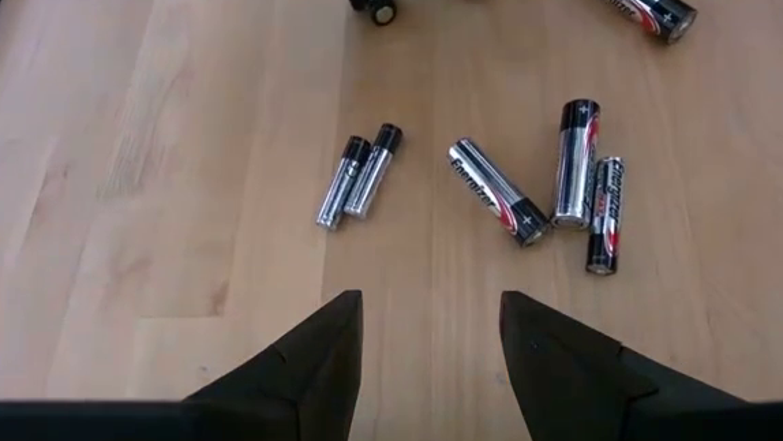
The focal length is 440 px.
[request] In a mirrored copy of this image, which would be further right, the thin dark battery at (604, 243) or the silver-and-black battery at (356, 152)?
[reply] the silver-and-black battery
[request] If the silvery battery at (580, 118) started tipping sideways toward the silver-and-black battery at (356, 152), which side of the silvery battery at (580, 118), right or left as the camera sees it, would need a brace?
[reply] left
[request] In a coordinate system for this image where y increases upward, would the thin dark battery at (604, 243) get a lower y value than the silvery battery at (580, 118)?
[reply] yes
